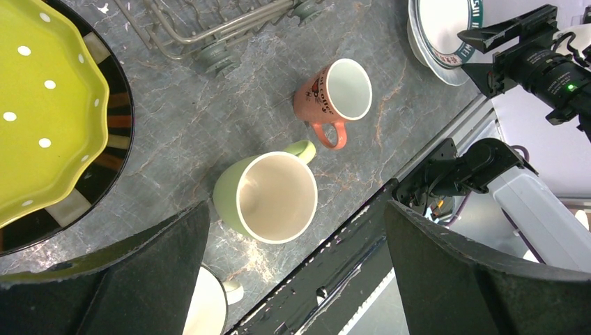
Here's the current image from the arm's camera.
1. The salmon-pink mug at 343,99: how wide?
90 millimetres
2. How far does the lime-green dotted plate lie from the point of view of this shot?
242 millimetres
